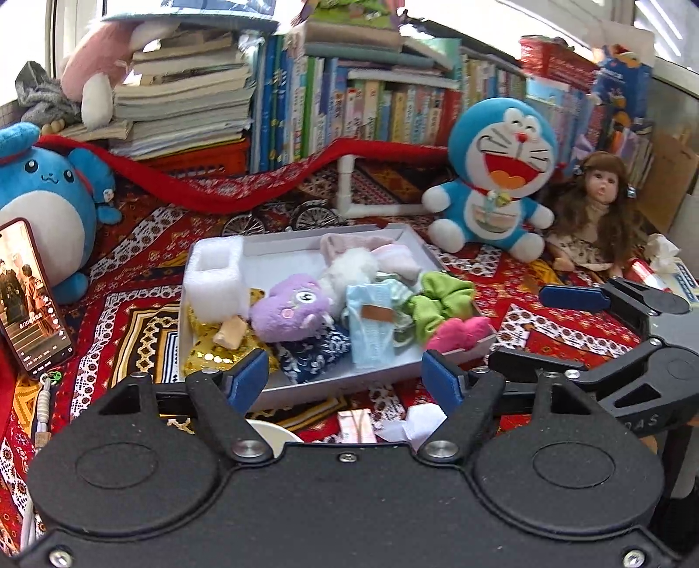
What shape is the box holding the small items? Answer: The box is rectangular and shallow.
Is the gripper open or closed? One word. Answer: Open
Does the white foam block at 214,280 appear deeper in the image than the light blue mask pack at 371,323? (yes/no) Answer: No.
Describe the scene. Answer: A shallow light-colored box holding scrunchies, a purple plush and other small soft items sits on a red patterned cloth. Around it are a blue plush, a Doraemon plush, a long-haired doll and a phone, with rows and stacks of books behind. Black gripper parts with blue pads are in the foreground.
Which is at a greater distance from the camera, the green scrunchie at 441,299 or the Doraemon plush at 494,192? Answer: Doraemon plush
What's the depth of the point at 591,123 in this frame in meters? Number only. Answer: 0.602
